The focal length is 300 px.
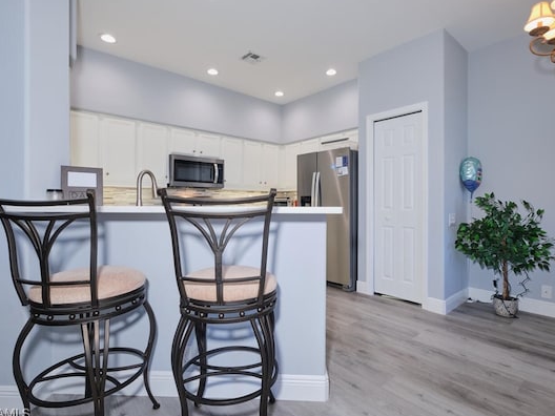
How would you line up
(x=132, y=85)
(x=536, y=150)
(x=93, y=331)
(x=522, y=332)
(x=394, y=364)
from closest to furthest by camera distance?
(x=93, y=331) < (x=394, y=364) < (x=522, y=332) < (x=536, y=150) < (x=132, y=85)

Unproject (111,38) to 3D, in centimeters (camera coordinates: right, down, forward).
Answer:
(-184, -190, 343)

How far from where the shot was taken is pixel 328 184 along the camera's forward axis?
13.1 feet

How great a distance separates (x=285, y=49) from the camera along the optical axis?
3.54 metres

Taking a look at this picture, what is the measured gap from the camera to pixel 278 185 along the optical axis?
5.58m

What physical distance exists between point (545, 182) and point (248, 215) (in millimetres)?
3265

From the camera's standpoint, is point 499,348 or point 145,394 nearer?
point 145,394

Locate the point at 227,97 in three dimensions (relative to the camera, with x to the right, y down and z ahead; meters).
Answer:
(-0.79, -1.80, 4.88)

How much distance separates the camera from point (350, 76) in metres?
4.22

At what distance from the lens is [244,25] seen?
306cm

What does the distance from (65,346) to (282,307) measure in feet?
3.96

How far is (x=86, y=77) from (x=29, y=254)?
113 inches

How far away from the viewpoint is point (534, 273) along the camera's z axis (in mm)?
2921

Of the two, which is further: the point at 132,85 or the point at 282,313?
the point at 132,85

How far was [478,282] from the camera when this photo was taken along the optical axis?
3302mm

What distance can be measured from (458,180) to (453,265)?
0.93 m

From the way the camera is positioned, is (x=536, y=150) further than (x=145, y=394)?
Yes

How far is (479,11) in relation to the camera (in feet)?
8.65

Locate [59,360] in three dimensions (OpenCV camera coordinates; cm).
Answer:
(-119, 83, 173)

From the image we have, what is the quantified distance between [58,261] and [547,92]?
4269 mm

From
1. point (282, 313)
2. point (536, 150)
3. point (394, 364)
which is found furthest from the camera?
point (536, 150)

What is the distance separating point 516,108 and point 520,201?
3.22 ft

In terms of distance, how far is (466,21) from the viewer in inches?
110
